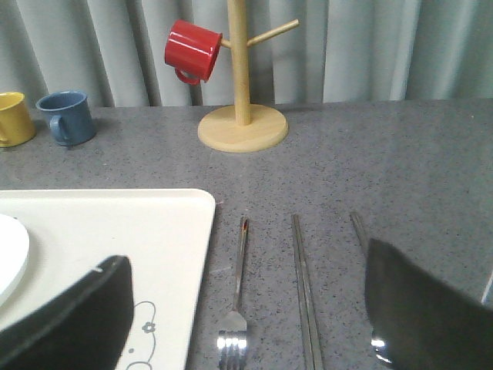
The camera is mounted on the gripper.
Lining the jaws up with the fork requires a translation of 0.014 m left and 0.172 m down.
